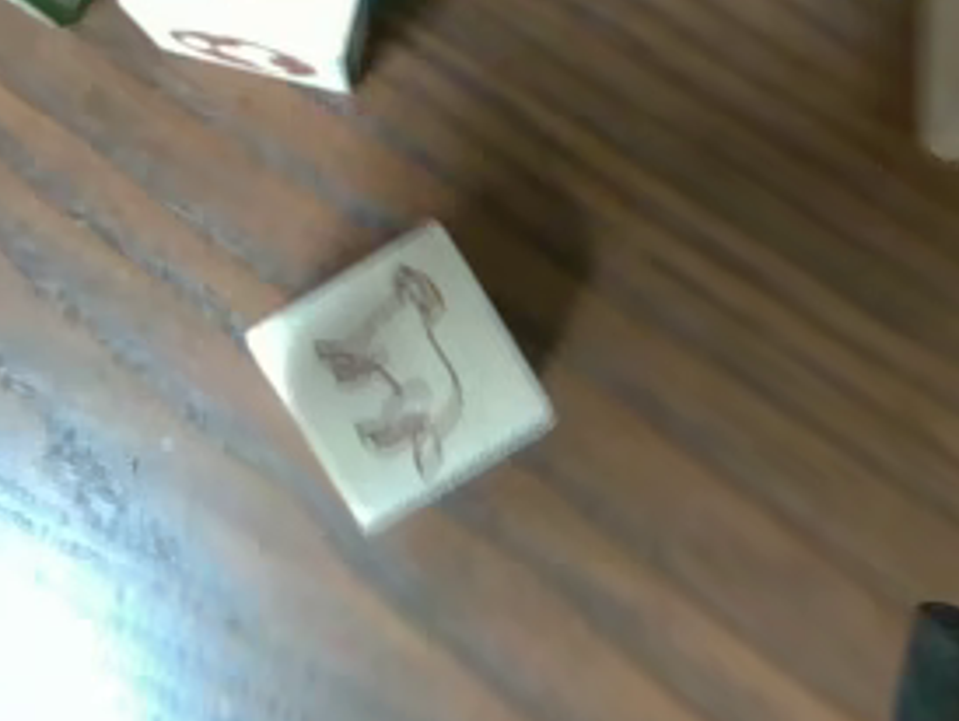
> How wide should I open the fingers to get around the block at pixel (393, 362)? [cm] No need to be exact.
3cm
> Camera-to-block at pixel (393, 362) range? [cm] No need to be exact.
15cm
